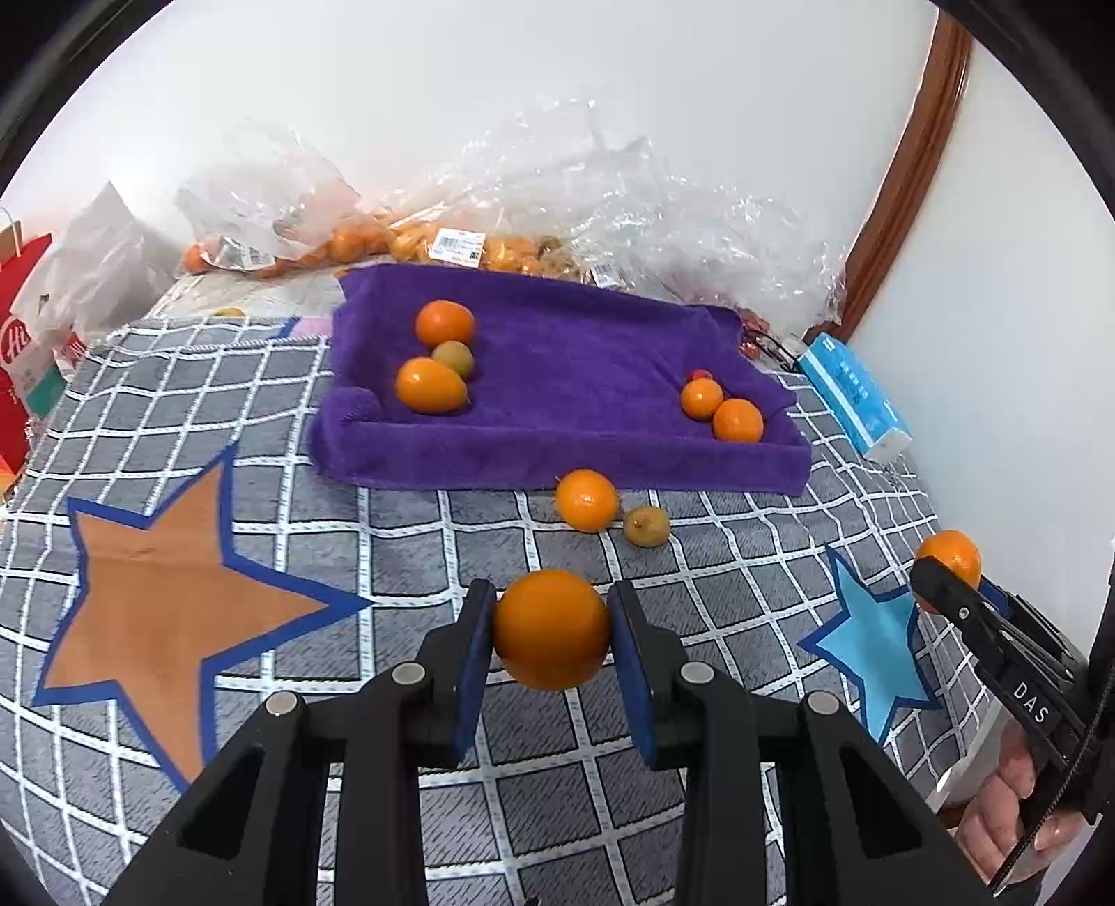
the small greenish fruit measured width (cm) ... 2.6
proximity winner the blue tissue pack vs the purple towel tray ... purple towel tray
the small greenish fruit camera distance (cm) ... 22.1
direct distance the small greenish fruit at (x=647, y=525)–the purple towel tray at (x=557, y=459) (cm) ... 5.8
